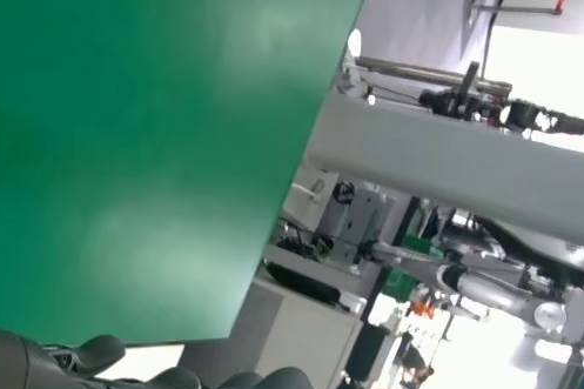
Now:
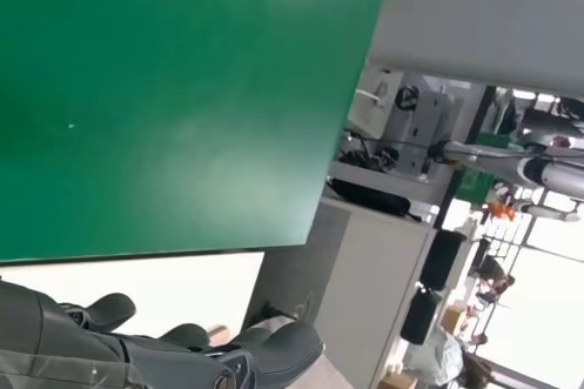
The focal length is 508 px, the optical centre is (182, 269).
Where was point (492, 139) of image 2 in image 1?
[416, 242]
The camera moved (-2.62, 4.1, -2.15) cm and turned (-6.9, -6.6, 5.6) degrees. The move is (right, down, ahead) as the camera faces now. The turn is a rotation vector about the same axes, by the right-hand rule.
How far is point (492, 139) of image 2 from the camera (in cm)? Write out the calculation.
In image 1: (416, 242)
Lens distortion: small
With the camera's turn undone = (416, 242) rotated by (6.9, 6.6, -5.6) degrees = (489, 148)
Disparity in y = 148 − 139 = 9 px, too small to triangulate
Estimated depth ≈ 162.7 cm
